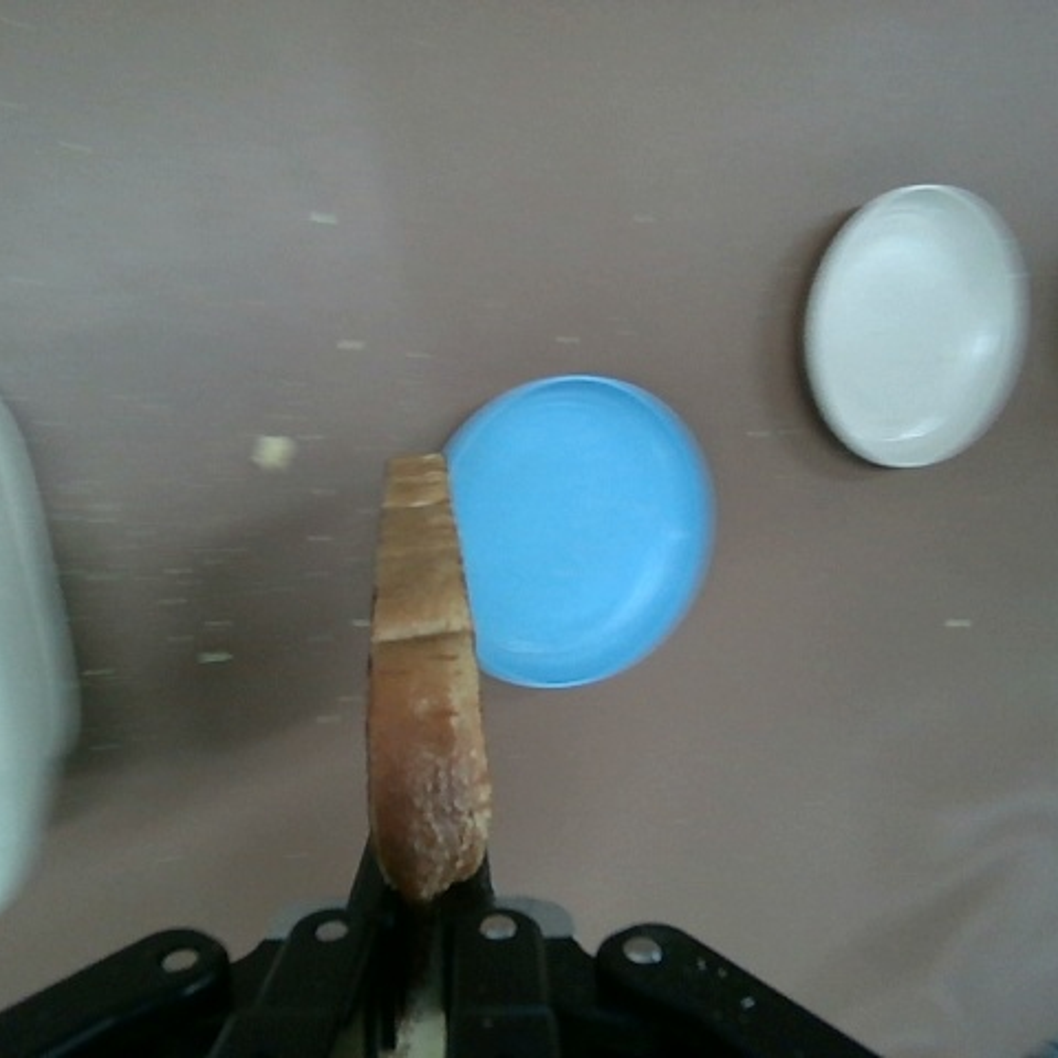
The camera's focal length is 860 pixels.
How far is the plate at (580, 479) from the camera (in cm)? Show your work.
Real span ≈ 19.8 cm
Edge pixels: (564, 378), (611, 676)
Span in the image = √((611 − 564)² + (676 − 378)²) = 302 px
Depth = focal length × real span / span in the image = 860 × 19.8 / 302 = 56.4 cm
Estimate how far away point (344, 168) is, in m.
0.468
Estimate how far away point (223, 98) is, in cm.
43.9
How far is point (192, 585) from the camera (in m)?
0.479
